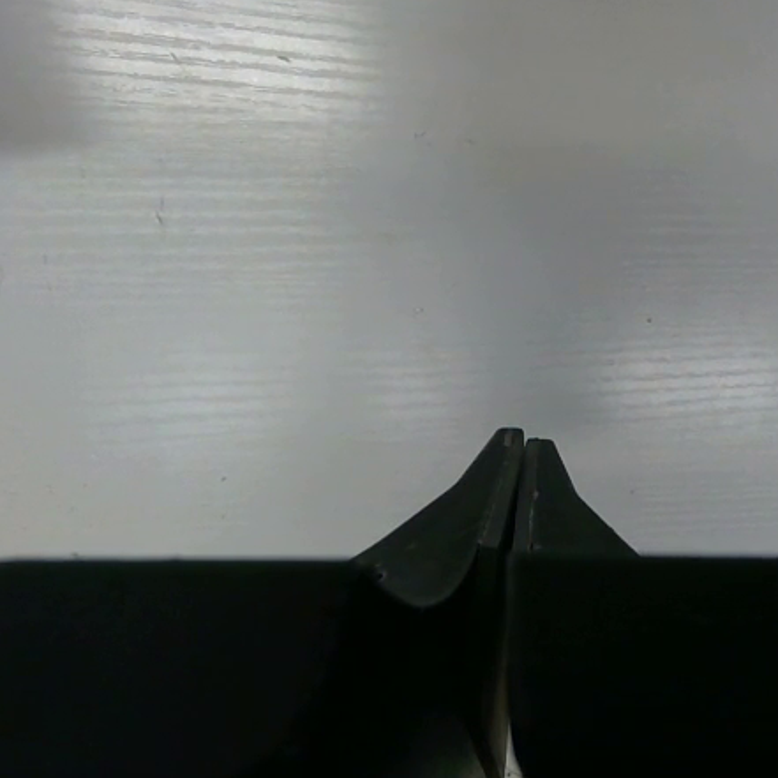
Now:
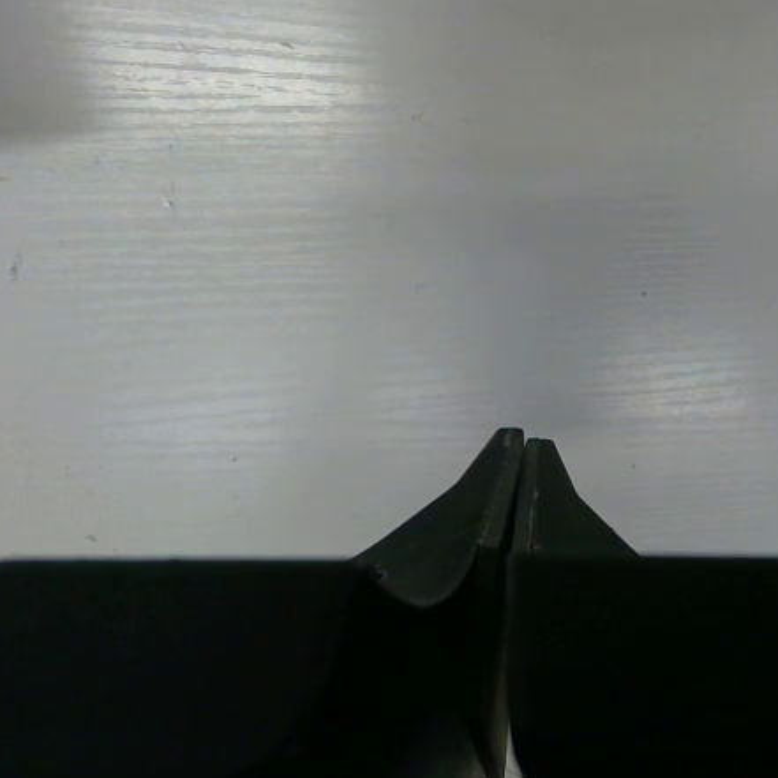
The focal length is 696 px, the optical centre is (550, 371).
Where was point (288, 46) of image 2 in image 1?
[285, 60]
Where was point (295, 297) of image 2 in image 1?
[289, 317]
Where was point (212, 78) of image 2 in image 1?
[205, 91]
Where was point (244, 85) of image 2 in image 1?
[238, 99]
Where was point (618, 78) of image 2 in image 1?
[630, 99]
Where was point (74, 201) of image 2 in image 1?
[60, 216]
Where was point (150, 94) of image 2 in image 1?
[140, 106]
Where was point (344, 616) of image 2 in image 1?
on the gripper
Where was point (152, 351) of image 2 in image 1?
[140, 369]
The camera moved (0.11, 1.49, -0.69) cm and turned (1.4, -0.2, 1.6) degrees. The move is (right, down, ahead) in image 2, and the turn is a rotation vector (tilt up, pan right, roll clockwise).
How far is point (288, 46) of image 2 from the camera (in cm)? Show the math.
Same point in image 1: (285, 60)
Lens distortion: small
Corrected for the turn = (285, 60) rotated by (-1.4, 0.2, -1.6) degrees = (282, 88)
Disparity in y = 88 - 46 = 42 px
Pixels from centre = 88 - 371 = -283 px
Depth = (focal length * move down - pixels from centre * move ahead) / disparity = (696 * 1.49 - (-283) * (-0.69)) / 42 = (1037.04 - 195.27) / 42 = 841.77 / 42 = 20.0 cm
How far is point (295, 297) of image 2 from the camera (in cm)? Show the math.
Same point in image 1: (289, 317)
Lens distortion: small
Corrected for the turn = (289, 317) rotated by (-1.4, 0.2, -1.6) degrees = (291, 341)
Disparity in y = 341 - 297 = 44 px
Pixels from centre = 341 - 371 = -30 px
Depth = (focal length * move down - pixels from centre * move ahead) / disparity = (696 * 1.49 - (-30) * (-0.69)) / 44 = (1037.04 - 20.7) / 44 = 1016.34 / 44 = 23.1 cm
